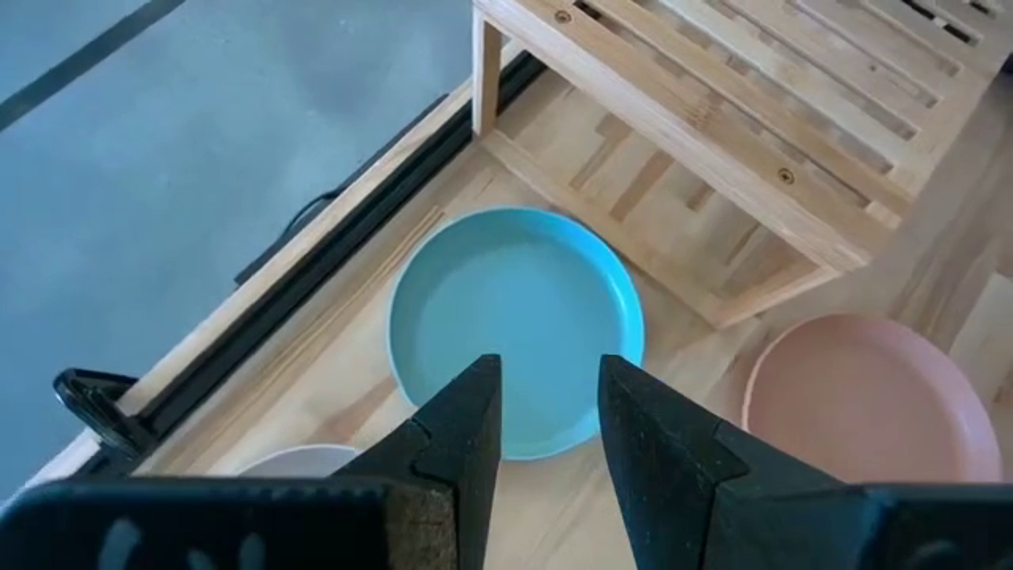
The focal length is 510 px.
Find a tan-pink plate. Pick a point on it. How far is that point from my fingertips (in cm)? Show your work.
Where the fingertips would meet: at (557, 379), depth ≈ 11.0 cm
Tan-pink plate: at (863, 402), depth ≈ 39.0 cm
Ahead = object depth - fingertip depth = 39.0 - 11.0 = 28.0 cm
Right of the fingertips ≈ 26.1 cm
Down from the fingertips ≈ 6.8 cm
Straight-line distance = √(ahead² + right² + down²) = √(28.0² + 26.1² + 6.8²) = 38.9 cm
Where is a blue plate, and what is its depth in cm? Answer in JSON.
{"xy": [515, 290], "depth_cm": 40.0}
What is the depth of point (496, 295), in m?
0.398
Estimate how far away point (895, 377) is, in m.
0.397
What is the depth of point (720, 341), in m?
0.399
